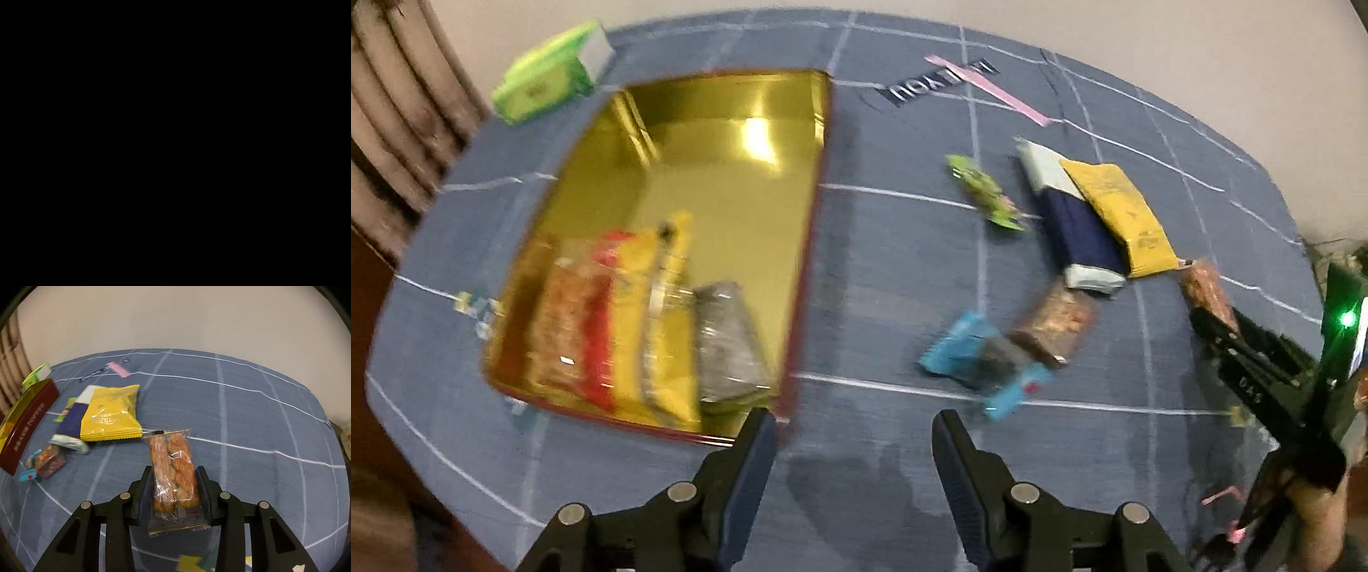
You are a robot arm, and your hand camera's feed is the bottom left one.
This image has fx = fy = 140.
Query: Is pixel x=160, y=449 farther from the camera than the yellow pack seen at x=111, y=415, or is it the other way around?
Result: yellow pack seen at x=111, y=415
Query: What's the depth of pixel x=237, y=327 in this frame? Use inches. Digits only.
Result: 9.8
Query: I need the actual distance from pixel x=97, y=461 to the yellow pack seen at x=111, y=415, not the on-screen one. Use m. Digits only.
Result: 0.054
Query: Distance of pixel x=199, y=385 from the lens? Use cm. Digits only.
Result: 21.8
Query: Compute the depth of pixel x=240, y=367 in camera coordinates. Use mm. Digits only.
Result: 277
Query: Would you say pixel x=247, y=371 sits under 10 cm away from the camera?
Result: no
